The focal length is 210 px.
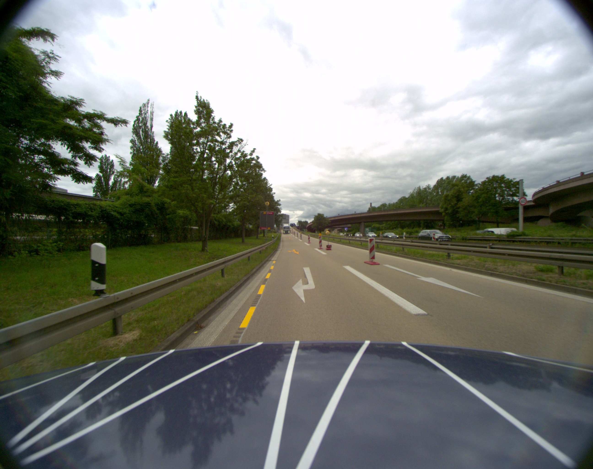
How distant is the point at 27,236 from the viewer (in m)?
8.46

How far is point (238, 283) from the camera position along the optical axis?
262 inches

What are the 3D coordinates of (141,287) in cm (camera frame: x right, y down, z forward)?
(-441, 144, 589)

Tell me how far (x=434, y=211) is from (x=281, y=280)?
71.2 meters

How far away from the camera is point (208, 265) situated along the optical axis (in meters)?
10.3

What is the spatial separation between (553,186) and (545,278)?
45.2 meters

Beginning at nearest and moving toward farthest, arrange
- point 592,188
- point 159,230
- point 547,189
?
point 159,230
point 592,188
point 547,189

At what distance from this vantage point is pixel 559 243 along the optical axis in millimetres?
14514

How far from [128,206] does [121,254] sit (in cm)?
392

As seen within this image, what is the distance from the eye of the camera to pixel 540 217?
201 ft

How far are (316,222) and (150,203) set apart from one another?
59778mm

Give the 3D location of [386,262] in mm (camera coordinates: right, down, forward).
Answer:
(4789, 1365, 11289)

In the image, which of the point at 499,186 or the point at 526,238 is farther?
the point at 499,186

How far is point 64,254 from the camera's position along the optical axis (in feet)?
31.8

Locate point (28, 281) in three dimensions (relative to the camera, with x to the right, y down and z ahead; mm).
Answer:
(-7090, 1163, 5483)

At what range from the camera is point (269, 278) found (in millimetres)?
8479

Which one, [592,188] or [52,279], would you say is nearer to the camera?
[52,279]

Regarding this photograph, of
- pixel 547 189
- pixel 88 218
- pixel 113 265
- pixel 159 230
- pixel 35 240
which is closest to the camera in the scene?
pixel 113 265

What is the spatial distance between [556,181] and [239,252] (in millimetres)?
52853

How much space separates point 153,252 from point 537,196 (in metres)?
62.0

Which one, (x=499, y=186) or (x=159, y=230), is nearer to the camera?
(x=159, y=230)

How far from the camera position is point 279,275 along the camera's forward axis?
28.4ft

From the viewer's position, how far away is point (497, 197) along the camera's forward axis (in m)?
48.3
